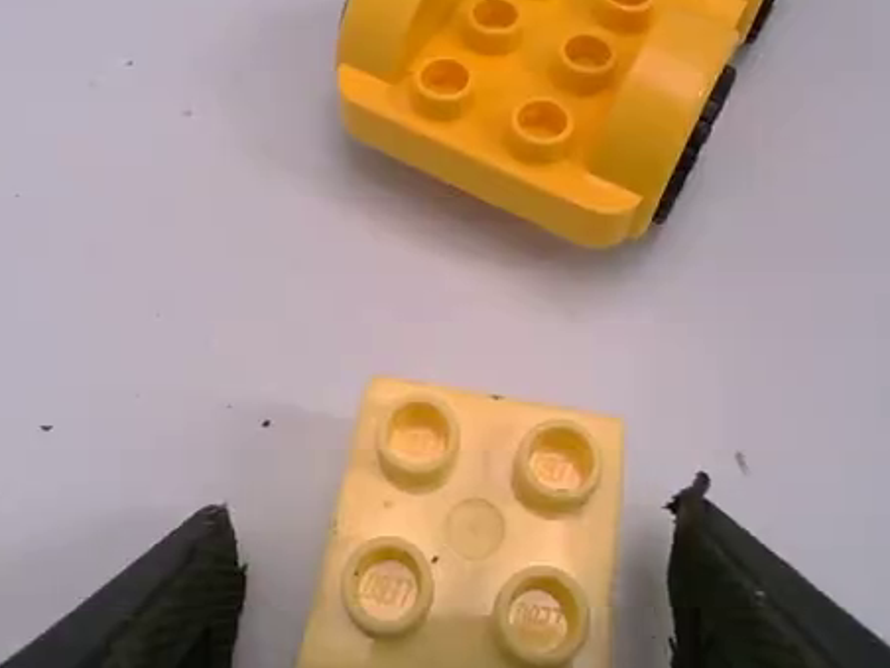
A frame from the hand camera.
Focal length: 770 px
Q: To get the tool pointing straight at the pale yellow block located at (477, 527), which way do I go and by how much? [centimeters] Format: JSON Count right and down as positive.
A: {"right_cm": 0.2, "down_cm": -0.9}
